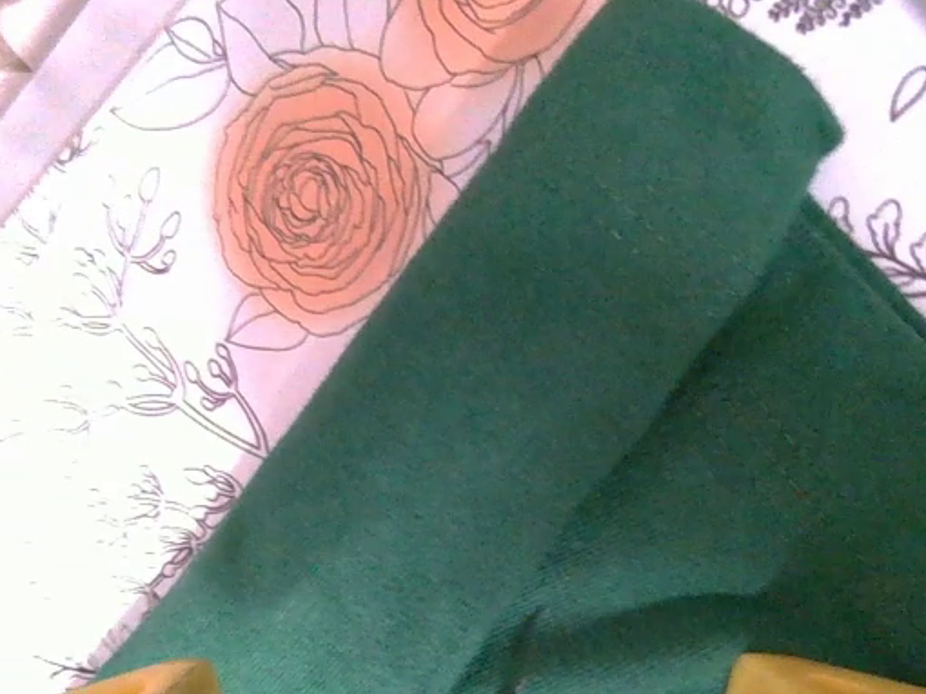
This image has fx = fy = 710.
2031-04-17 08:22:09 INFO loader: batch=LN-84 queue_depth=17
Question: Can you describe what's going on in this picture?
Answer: A folded piece of dark green fabric lies diagonally across a pale surface printed with flowers and line-drawn stems. Two yellowish tips, probably the gripper's fingers, poke in at the bottom edge.

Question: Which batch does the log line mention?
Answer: The log line mentions batch LN-84.

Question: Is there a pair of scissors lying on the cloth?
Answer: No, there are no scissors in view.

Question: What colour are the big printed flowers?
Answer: The big printed flowers are a peachy orange.

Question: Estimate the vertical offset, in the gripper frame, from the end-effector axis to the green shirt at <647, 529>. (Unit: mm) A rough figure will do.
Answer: 21 millimetres up

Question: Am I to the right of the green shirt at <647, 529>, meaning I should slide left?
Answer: nope

